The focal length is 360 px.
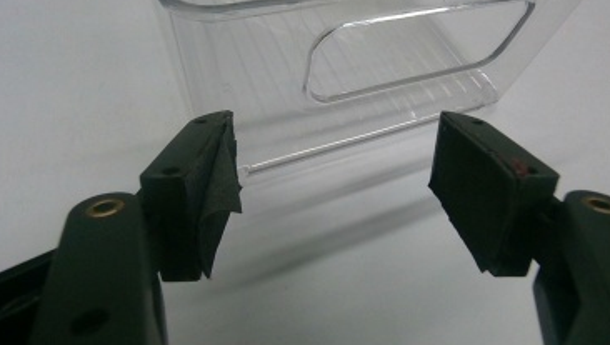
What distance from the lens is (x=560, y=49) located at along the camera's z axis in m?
0.222

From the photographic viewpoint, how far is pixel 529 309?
0.450 feet

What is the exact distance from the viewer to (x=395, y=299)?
133mm

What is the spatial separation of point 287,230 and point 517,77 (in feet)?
0.534

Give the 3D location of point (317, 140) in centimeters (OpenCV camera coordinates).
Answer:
(0.6, -1.4, 16.3)

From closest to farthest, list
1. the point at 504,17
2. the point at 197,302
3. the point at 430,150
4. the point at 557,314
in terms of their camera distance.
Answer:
the point at 557,314
the point at 197,302
the point at 430,150
the point at 504,17

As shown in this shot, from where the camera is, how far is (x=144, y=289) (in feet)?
0.189

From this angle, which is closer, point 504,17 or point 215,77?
point 215,77

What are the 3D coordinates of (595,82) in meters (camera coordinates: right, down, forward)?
(0.176, -0.054, 0.209)

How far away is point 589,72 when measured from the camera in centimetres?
21.3

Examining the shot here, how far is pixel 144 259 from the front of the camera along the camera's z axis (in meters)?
0.063

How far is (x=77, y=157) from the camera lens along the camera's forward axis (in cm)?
14.7

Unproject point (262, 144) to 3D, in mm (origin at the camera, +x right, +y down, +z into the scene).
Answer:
(-18, -12, 159)

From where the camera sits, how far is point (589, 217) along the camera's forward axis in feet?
0.219

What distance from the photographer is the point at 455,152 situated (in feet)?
0.311

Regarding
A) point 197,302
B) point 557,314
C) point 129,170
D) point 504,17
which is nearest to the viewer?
point 557,314

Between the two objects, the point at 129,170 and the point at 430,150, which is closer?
the point at 129,170

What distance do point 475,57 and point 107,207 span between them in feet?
0.678

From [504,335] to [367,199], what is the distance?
71 millimetres

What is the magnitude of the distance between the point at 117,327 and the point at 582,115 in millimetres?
236

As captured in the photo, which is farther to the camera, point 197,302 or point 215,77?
point 215,77

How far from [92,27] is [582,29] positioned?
303 millimetres
